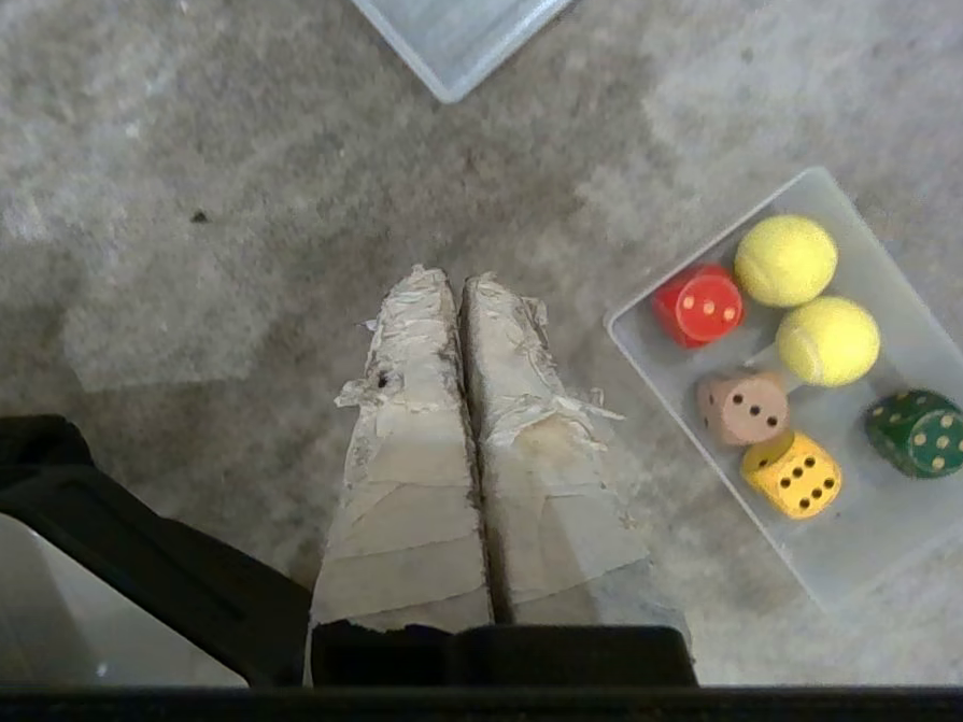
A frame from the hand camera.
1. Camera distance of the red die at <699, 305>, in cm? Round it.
Around 48 cm.
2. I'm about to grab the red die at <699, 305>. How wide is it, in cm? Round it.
It's about 6 cm across.
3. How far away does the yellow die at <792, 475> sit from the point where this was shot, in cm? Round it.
50 cm, roughly.
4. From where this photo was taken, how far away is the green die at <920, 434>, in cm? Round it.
Roughly 48 cm.
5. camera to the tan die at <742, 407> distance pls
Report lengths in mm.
The depth is 491 mm.
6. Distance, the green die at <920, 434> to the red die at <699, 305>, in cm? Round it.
Roughly 18 cm in a straight line.
